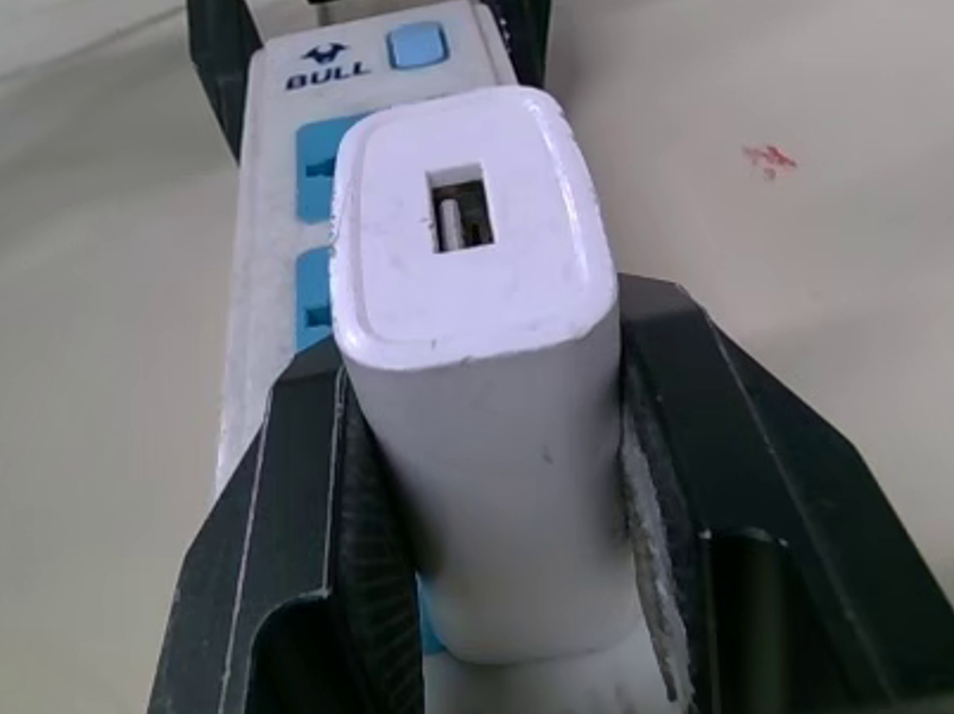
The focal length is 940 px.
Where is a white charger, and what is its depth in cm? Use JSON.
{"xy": [473, 257], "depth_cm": 7.8}
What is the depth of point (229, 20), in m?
0.23
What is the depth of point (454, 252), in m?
0.08
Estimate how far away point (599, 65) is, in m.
0.25
